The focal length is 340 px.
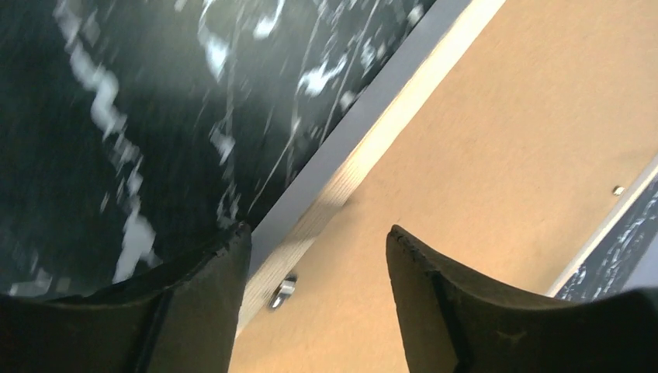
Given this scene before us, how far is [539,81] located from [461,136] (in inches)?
2.74

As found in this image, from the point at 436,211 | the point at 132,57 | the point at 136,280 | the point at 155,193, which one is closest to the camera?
the point at 136,280

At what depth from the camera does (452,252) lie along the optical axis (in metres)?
0.240

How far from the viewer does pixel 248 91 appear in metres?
0.128

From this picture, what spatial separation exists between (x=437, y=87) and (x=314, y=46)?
70 mm

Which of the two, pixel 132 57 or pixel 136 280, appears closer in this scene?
pixel 136 280

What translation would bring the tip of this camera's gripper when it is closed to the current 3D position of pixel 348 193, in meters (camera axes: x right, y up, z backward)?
(0.014, 0.016, -0.011)

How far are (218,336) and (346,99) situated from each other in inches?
4.22

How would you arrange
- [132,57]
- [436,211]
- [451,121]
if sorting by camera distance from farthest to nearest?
[436,211] > [451,121] > [132,57]

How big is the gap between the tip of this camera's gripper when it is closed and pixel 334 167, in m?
0.029

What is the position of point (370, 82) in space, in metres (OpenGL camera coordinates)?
(0.022, 0.049, -0.153)

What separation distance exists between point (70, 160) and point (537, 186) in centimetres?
29.5

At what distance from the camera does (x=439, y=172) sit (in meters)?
0.196

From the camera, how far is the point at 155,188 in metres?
0.127

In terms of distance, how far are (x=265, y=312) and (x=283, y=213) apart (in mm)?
60

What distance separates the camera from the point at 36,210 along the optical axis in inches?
4.35

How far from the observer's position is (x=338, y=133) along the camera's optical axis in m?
0.154

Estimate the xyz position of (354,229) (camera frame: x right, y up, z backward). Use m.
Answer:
(0.018, -0.022, -0.184)

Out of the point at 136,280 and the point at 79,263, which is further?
the point at 79,263

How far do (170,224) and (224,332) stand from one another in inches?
1.99

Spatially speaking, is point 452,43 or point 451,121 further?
point 451,121

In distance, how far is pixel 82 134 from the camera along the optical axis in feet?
0.354

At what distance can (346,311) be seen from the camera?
0.209 m

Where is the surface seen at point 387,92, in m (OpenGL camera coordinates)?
(0.029, 0.043, -0.149)

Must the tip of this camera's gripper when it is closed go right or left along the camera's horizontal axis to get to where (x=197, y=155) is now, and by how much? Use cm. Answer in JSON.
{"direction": "left", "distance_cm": 4.6}

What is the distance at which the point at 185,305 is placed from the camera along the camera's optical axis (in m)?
0.080

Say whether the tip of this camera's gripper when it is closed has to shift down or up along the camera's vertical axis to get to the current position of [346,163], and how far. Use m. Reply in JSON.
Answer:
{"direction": "up", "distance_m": 0.029}
